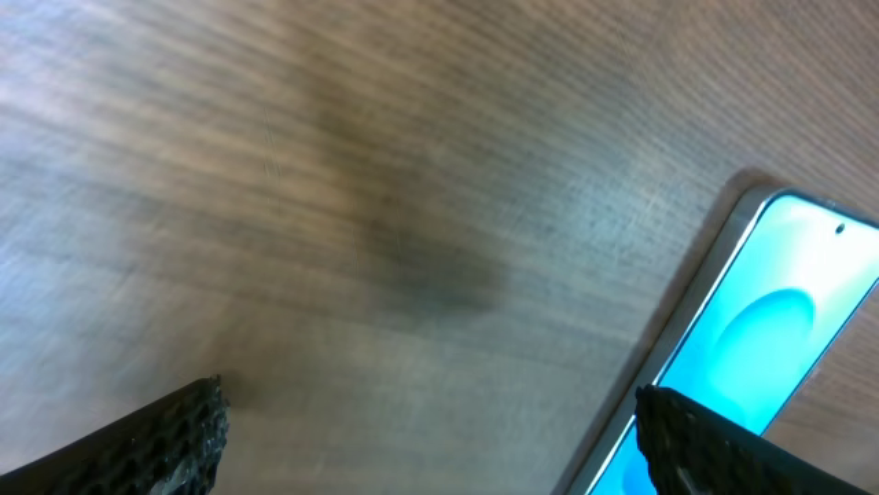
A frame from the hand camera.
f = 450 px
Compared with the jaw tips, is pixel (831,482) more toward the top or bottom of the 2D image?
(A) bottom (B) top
A
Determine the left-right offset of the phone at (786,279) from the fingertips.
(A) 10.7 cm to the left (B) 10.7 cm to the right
B
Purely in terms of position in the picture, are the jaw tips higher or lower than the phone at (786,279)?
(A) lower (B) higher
A
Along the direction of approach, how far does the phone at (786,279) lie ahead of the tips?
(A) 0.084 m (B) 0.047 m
B
